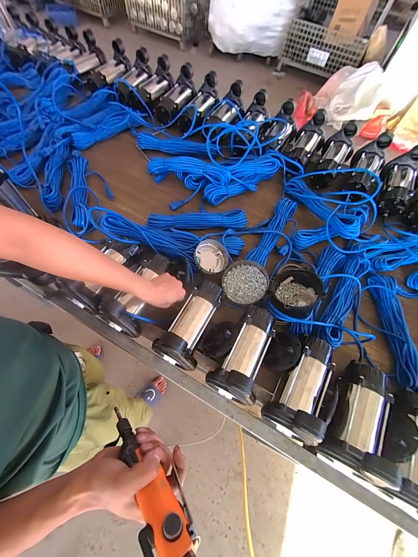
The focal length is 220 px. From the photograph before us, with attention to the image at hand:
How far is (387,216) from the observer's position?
3.088 ft

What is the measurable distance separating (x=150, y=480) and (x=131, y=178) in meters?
0.964

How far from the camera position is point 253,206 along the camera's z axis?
925 mm

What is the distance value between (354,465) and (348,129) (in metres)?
1.164

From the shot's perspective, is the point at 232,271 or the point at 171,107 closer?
the point at 232,271

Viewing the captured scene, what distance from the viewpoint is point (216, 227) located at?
0.801 m

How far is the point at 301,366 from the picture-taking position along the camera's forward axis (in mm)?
524

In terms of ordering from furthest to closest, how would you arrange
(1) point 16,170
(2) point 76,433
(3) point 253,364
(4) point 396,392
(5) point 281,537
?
(5) point 281,537, (1) point 16,170, (4) point 396,392, (3) point 253,364, (2) point 76,433

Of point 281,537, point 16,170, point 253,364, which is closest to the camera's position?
point 253,364

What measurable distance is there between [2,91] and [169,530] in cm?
179.4

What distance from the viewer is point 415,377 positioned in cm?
58.1

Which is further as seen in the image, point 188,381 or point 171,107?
point 171,107

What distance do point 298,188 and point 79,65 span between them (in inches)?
51.10

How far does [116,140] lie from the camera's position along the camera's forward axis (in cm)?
103.6

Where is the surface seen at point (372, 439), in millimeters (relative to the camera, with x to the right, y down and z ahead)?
(348, 350, 452)

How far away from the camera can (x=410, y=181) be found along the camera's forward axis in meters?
0.998

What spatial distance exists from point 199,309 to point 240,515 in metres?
1.243

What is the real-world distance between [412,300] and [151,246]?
88.4 centimetres

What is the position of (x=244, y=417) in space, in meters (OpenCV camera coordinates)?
(0.087, 0.356, 0.522)

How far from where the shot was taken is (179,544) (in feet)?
0.595

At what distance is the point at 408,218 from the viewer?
0.924 meters

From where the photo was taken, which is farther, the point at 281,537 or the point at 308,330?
the point at 281,537

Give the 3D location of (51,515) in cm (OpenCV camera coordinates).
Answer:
(-18.0, 27.2, 21.3)
